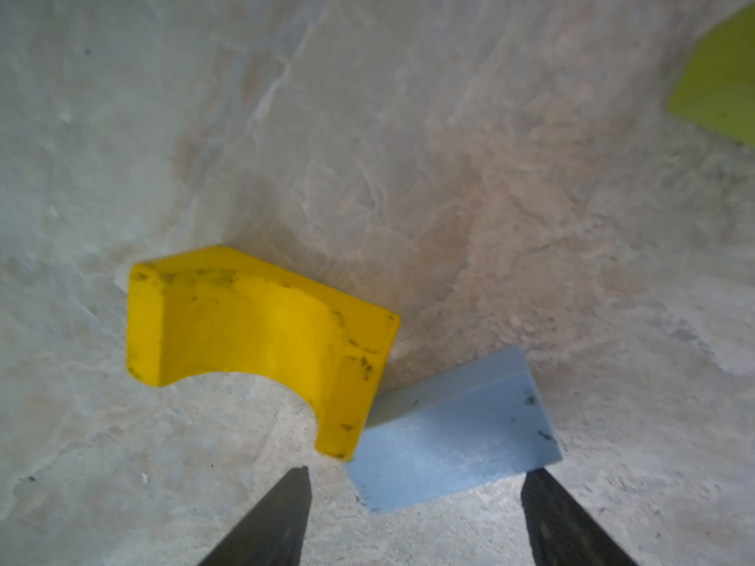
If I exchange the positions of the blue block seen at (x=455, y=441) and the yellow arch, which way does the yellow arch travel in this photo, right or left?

Right

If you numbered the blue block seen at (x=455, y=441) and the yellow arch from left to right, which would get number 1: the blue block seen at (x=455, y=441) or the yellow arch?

The yellow arch

